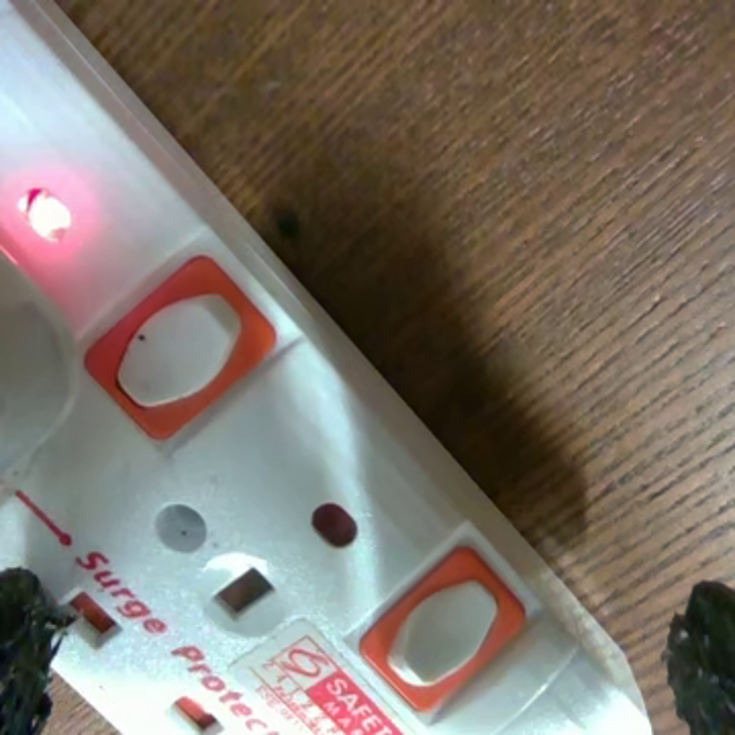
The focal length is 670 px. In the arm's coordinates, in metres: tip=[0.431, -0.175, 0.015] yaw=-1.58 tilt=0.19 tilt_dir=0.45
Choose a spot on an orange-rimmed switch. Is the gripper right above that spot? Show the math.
Orange-rimmed switch: at (454, 621)
Spot straight below the gripper: (368, 608)
Offset right in the image ≈ 0.012 m
Offset up in the image ≈ -0.002 m
Image right, in the arm's axes = (cos(yaw), sin(yaw)) = (cos(-1.58), sin(-1.58)) = (-0.009, -1.000)
Image up, in the arm's axes = (-sin(yaw), cos(yaw)) = (1.000, -0.009)
Move = offset right · image right + offset up · image up = 0.012 · (-0.009, -1.000) + (-0.002) · (1.000, -0.009) = (-0.002, -0.012) m
Target = tip + move = (0.431, -0.175) + (-0.002, -0.012) = (0.429, -0.187) m
Length of the move = √((-0.002)² + (-0.012)²) = 0.012 m
Lined up (within 0.02 m)? 0.012 < 0.02, so yes
